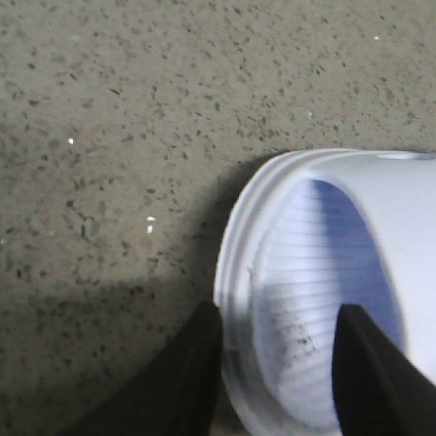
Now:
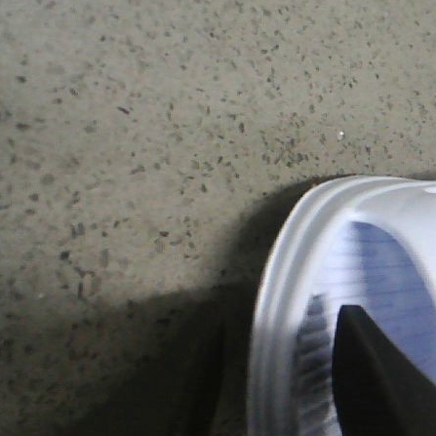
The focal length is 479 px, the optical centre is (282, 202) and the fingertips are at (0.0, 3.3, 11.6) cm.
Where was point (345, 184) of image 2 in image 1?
[307, 153]
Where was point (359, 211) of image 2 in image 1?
[313, 170]
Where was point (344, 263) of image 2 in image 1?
[305, 217]
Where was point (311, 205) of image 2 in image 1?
[273, 168]
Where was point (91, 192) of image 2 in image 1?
[89, 155]
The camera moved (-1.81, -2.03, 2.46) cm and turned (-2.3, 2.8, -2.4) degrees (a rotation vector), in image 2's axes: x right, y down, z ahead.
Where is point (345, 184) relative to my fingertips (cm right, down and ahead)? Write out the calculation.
In image 1: (307, 153)
Lens distortion: small
With the camera's turn undone = (307, 153) rotated by (2.3, -2.8, 2.4) degrees = (286, 134)
Disparity in x = 286 - 345 = -59 px
Pixels from centre = 286 - 282 = 4 px
Depth = (focal length × move right - pixels from centre × move ahead) / disparity = (479 × (-1.81) - 4 × 2.46) / (-59) = (-866.99 - 9.84) / (-59) = -876.83 / (-59) = 14.9 cm
Right of the camera = (x - centre x) × depth / focal length = (345 - 282) × 14.9 / 479 = 2.0 cm
Down from the camera = (y - centre y) × depth / focal length = (184 - 202) × 14.9 / 479 = -0.6 cm
Offset = (right, down, depth) - fingertips = (2.0, -0.6, 14.9) - (0.0, 3.3, 11.6) = (2.0, -3.9, 3.3) cm
Would closing now pinch that exact spot? no
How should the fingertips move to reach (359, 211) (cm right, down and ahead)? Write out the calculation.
In image 1: (313, 170)
Lens distortion: small
With the camera's turn undone = (313, 170) rotated by (2.3, -2.8, 2.4) degrees = (291, 152)
Disparity in x = 291 - 359 = -68 px
Pixels from centre = 291 - 282 = 9 px
Depth = (focal length × move right - pixels from centre × move ahead) / disparity = (479 × (-1.81) - 9 × 2.46) / (-68) = (-866.99 - 22.14) / (-68) = -889.13 / (-68) = 13.1 cm
Right of the camera = (x - centre x) × depth / focal length = (359 - 282) × 13.1 / 479 = 2.1 cm
Down from the camera = (y - centre y) × depth / focal length = (211 - 202) × 13.1 / 479 = 0.2 cm
Offset = (right, down, depth) - fingertips = (2.1, 0.2, 13.1) - (0.0, 3.3, 11.6) = (2.1, -3.1, 1.5) cm
Would closing now pinch that exact spot? no
